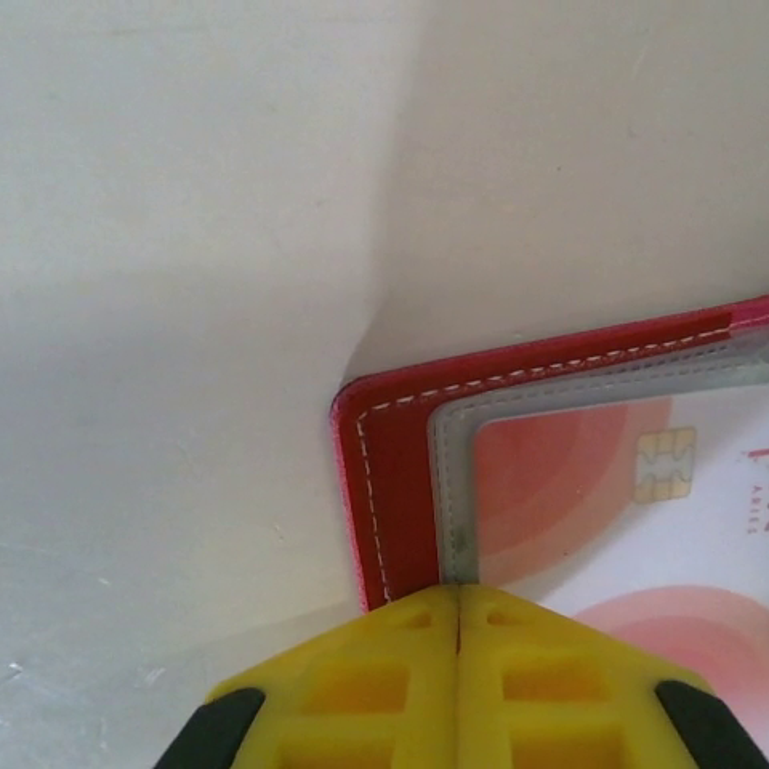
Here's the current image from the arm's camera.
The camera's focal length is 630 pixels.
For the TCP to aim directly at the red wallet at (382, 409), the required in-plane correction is 0.010 m left and 0.037 m up.
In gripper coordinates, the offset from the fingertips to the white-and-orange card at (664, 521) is 0.030 m right, 0.013 m up and 0.006 m forward.
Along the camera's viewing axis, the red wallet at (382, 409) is 0.075 m out.
